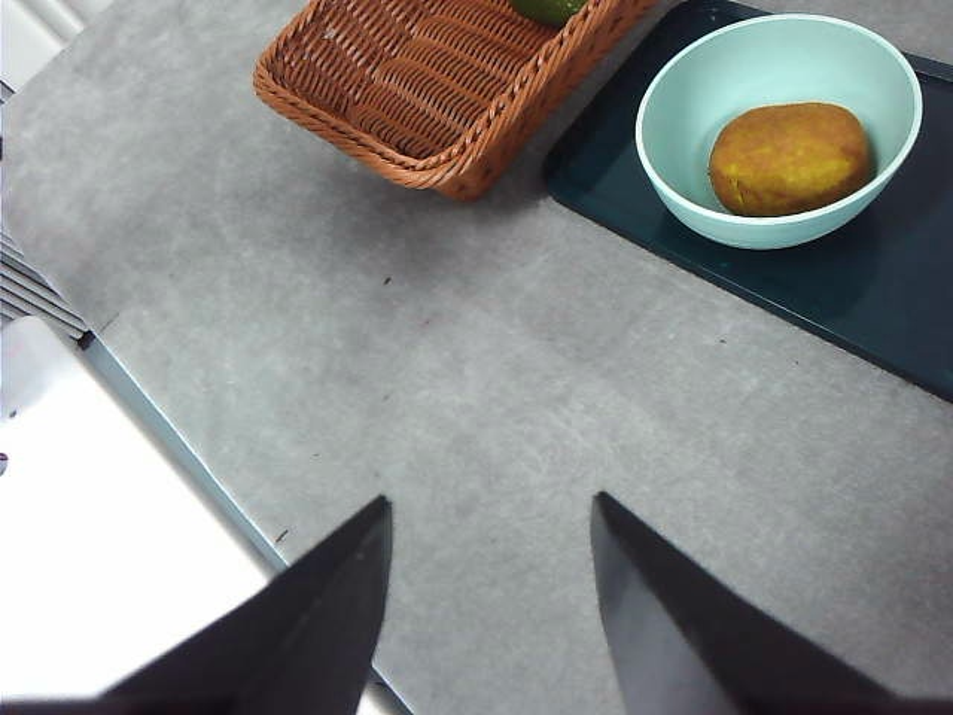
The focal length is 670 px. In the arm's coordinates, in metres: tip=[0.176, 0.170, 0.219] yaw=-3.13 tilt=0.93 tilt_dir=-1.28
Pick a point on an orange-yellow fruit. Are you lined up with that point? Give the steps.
Orange-yellow fruit: pixel (791, 158)
Where the gripper would land, going straight down: (647, 640)
Offset right in the picture: about 0.092 m
Offset up in the picture: about 0.192 m
Picture right, in the arm's axes = (cos(yaw), sin(yaw)) = (cos(-3.13), sin(-3.13)) = (-1.000, -0.012)
Picture up, in the arm's axes = (-sin(yaw), cos(yaw)) = (0.012, -1.000)
Move = offset right * picture right + offset up * picture up = 0.092 * (-1.000, -0.012) + 0.192 * (0.012, -1.000) = (-0.090, -0.193) m
Goal = tip + move = (0.176, 0.170) + (-0.090, -0.193) = (0.086, -0.023) m
Length of the move = sqrt((-0.090)^2 + (-0.193)^2) = 0.213 m
Lined up (within 0.02 m)? 0.213 >= 0.02, so no
